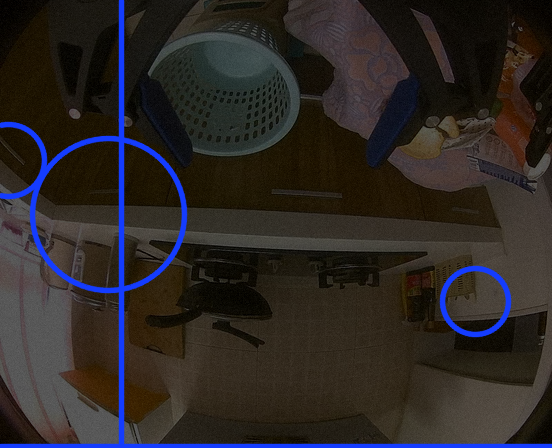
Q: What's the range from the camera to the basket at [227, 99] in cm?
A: 44.7 cm.
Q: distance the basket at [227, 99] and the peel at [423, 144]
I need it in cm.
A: 43.9 cm.
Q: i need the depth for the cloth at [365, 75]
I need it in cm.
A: 18.0 cm.
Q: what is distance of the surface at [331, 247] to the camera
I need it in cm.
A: 43.6 cm.
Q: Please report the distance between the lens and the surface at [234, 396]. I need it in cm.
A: 72.4 cm.
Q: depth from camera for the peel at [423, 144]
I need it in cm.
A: 21.7 cm.
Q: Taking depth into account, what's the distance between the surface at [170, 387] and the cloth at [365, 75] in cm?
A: 127.2 cm.
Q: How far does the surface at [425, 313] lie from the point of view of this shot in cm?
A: 72.3 cm.
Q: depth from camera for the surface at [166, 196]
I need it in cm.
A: 41.9 cm.
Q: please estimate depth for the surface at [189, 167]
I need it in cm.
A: 44.6 cm.
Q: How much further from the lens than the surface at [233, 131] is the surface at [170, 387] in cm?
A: 28.6 cm.
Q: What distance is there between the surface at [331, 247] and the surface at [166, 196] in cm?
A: 37.2 cm.
